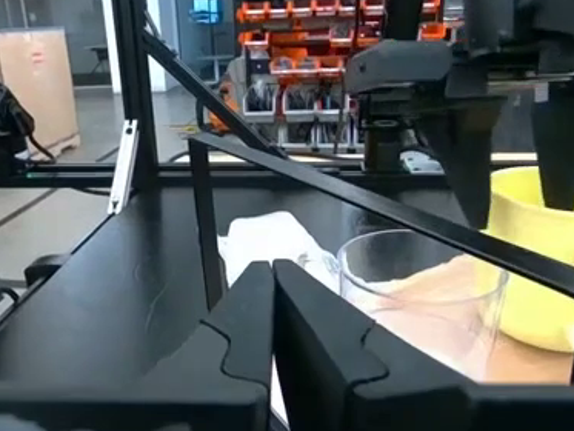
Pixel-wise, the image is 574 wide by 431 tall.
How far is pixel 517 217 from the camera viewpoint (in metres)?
0.290

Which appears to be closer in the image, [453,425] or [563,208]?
[453,425]

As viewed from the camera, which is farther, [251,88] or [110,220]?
[251,88]

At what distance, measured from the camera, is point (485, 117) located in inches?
10.69

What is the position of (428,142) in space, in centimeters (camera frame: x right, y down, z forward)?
(8.1, -4.3, 30.1)

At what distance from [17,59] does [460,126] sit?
3.691m

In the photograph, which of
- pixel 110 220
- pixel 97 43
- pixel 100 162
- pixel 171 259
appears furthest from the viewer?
pixel 97 43

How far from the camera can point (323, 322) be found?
76mm

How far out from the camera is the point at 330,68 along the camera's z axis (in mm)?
2158

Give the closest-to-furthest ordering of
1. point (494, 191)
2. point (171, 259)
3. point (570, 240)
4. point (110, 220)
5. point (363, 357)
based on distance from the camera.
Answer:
point (363, 357) < point (570, 240) < point (494, 191) < point (171, 259) < point (110, 220)

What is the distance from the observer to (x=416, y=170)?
2.394ft

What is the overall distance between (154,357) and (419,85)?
263mm

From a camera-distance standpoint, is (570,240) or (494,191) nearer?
(570,240)

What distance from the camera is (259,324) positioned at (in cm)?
7.4

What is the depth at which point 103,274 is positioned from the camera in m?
0.486

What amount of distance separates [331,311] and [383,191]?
0.636 m

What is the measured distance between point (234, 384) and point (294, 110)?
2.197 meters

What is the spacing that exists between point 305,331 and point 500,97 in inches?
9.12

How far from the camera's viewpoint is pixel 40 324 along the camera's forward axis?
15.97 inches

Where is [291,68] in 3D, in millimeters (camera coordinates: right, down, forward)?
(14, -645, 2180)

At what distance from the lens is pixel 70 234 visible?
8.318 ft

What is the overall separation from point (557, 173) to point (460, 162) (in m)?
0.066

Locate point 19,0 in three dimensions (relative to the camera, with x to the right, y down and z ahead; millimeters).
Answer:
(-2421, -1946, 4134)
